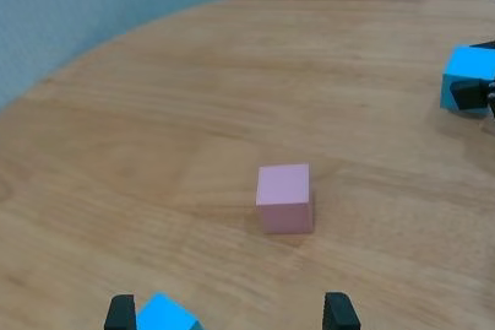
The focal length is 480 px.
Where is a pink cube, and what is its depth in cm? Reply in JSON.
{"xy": [284, 203], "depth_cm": 27.5}
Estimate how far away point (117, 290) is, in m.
0.303
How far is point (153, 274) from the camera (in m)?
0.304
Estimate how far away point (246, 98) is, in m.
0.397
